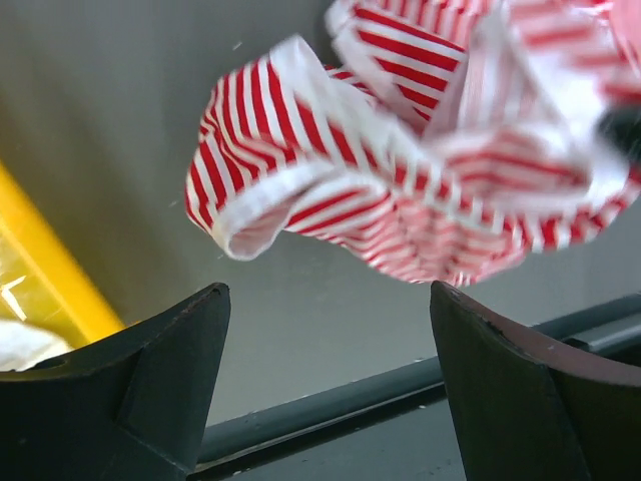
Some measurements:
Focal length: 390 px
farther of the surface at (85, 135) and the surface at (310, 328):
surface at (310, 328)
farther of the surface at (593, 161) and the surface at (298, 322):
surface at (298, 322)
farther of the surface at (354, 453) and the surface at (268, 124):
surface at (354, 453)
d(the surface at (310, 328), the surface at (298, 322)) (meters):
0.010
